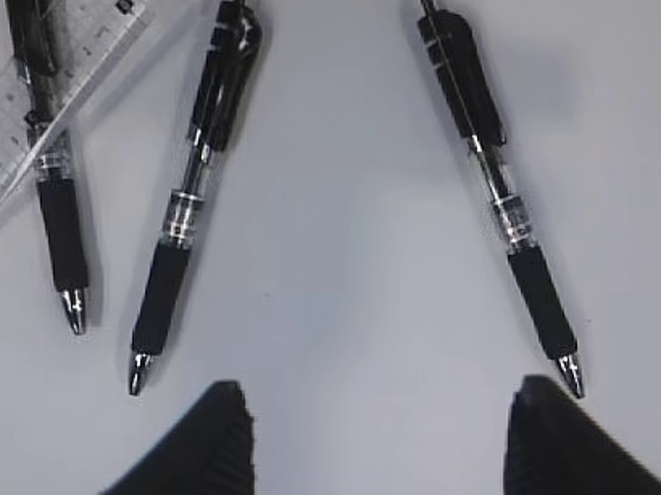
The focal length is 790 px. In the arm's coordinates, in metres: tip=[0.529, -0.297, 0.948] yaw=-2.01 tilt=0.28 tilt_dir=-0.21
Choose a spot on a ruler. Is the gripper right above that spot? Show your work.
Ruler: pixel (99, 15)
Spot straight below the gripper: (394, 241)
Offset right in the picture ≈ -0.098 m
Offset up in the picture ≈ 0.077 m
Picture right, in the arm's axes = (cos(yaw), sin(yaw)) = (cos(-2.01), sin(-2.01)) = (-0.425, -0.905)
Picture up, in the arm's axes = (-sin(yaw), cos(yaw)) = (0.905, -0.425)
Move = offset right × picture right + offset up × picture up = -0.098 × (-0.425, -0.905) + 0.077 × (0.905, -0.425) = (0.111, 0.056) m
Target = tip + move = (0.529, -0.297) + (0.111, 0.056) = (0.640, -0.241) m
Length of the move = √(0.111² + 0.056²) = 0.124 m
Lined up (within 0.02 m)? 0.124 ≥ 0.02, so no
